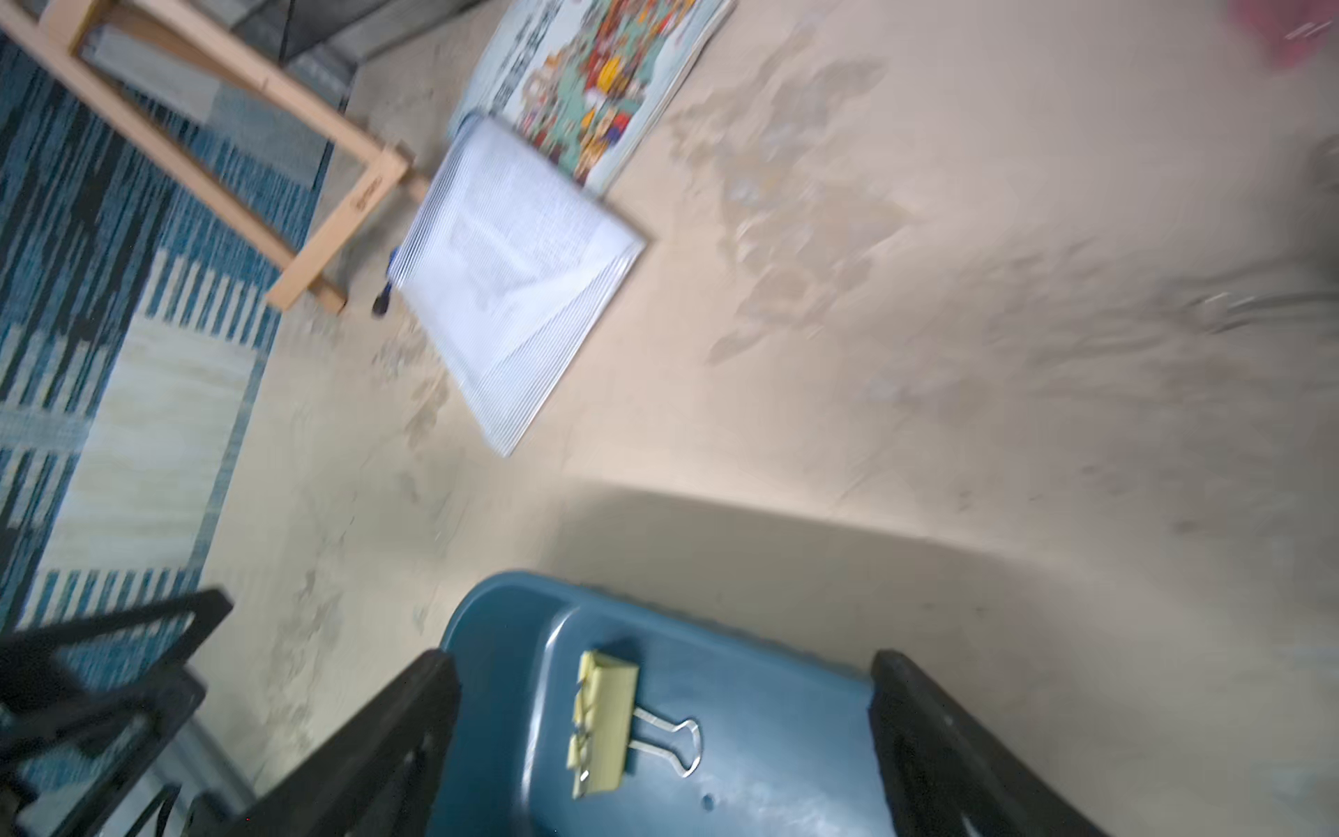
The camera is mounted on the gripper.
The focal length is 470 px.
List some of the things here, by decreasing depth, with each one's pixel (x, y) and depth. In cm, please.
- white notebook: [505, 264], 36.8 cm
- blue plastic bin: [788, 748], 20.6 cm

